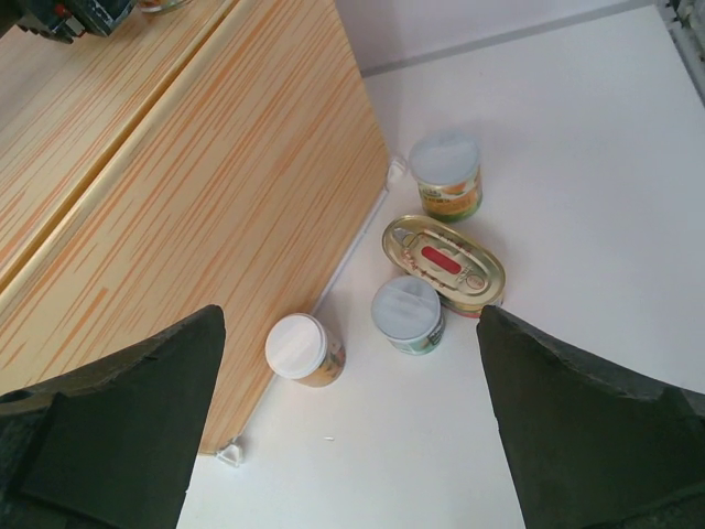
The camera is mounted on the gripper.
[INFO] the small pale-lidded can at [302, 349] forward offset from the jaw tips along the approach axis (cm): 12.3
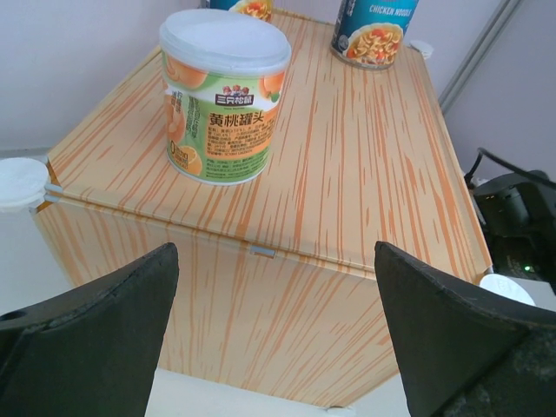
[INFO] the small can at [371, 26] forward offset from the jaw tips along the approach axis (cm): 31.2
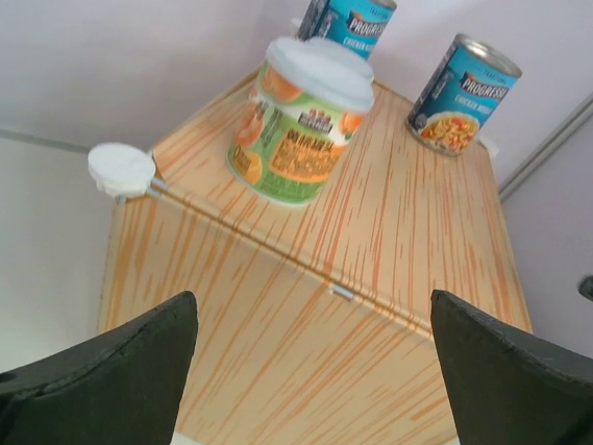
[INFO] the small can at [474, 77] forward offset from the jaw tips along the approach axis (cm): 33.5
